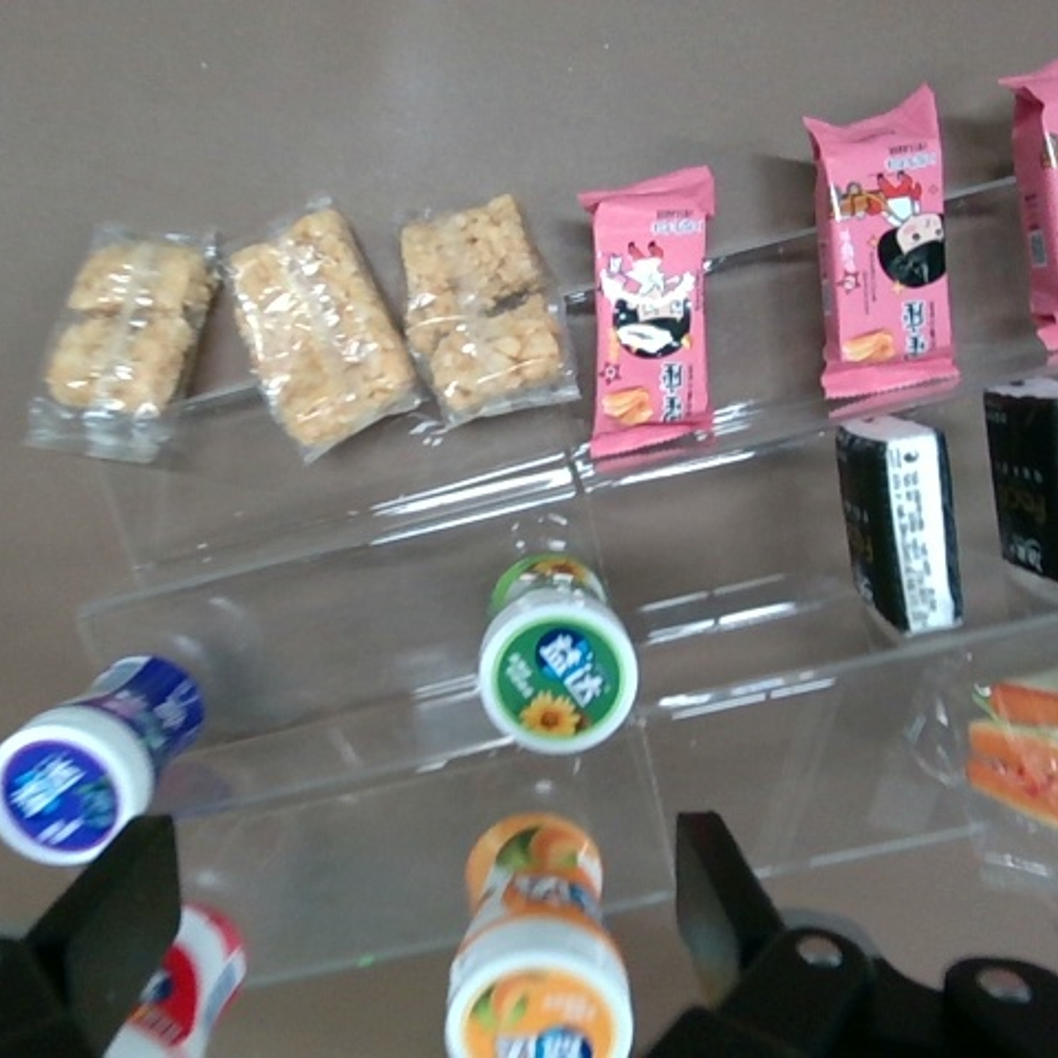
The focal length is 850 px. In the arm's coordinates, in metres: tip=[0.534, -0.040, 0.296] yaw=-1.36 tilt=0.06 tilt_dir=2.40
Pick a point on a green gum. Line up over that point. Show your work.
Green gum: at (552, 664)
Spot straight below the gripper: (500, 538)
Error right in the image ≈ 0.024 m
Error up in the image ≈ -0.016 m
Image right, in the arm's axes = (cos(yaw), sin(yaw)) = (cos(-1.36), sin(-1.36)) = (0.209, -0.978)
Image up, in the arm's axes = (-sin(yaw), cos(yaw)) = (0.978, 0.209)
Move = error right × image right + error up × image up = 0.024 × (0.209, -0.978) + (-0.016) × (0.978, 0.209) = (-0.011, -0.027) m
Target = tip + move = (0.534, -0.040) + (-0.011, -0.027) = (0.523, -0.067) m
Distance to move = √((-0.011)² + (-0.027)²) = 0.029 m
Lined up before moving (within 0.02 m)? 0.029 ≥ 0.02, so no
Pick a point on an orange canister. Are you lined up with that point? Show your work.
Orange canister: at (534, 984)
Spot straight below the gripper: (500, 538)
Error right in the image ≈ 0.017 m
Error up in the image ≈ -0.091 m
Image right, in the arm's axes = (cos(yaw), sin(yaw)) = (cos(-1.36), sin(-1.36)) = (0.209, -0.978)
Image up, in the arm's axes = (-sin(yaw), cos(yaw)) = (0.978, 0.209)
Move = error right × image right + error up × image up = 0.017 × (0.209, -0.978) + (-0.091) × (0.978, 0.209) = (-0.085, -0.036) m
Target = tip + move = (0.534, -0.040) + (-0.085, -0.036) = (0.449, -0.076) m
Distance to move = √((-0.085)² + (-0.036)²) = 0.092 m
Lined up (within 0.02 m)? 0.092 ≥ 0.02, so no
